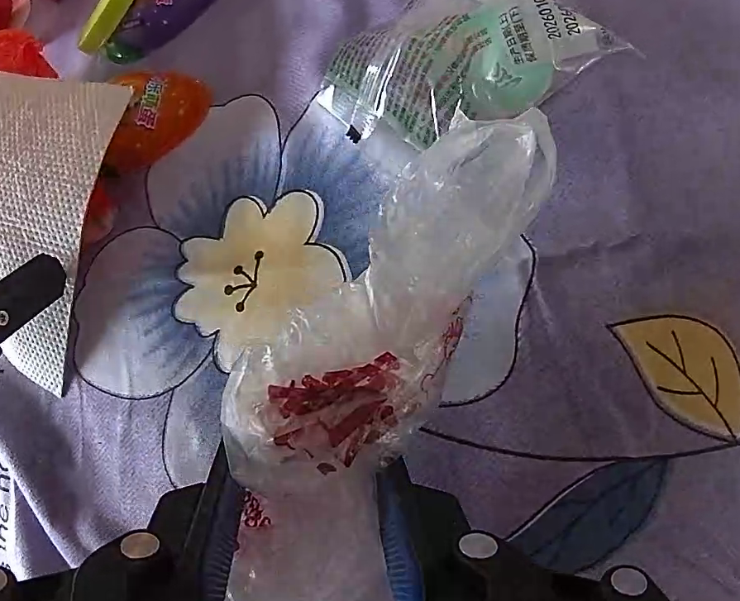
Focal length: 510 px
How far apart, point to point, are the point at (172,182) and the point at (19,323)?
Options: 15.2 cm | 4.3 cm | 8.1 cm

8.1 cm

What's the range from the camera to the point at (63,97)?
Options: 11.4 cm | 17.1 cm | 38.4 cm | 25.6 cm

17.1 cm

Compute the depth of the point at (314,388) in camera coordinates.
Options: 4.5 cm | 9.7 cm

9.7 cm

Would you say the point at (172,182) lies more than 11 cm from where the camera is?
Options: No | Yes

Yes

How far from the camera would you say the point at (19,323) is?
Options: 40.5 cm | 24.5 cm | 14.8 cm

14.8 cm

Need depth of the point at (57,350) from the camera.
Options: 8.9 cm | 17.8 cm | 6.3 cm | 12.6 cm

17.8 cm

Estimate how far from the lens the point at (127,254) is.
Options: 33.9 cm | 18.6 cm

18.6 cm

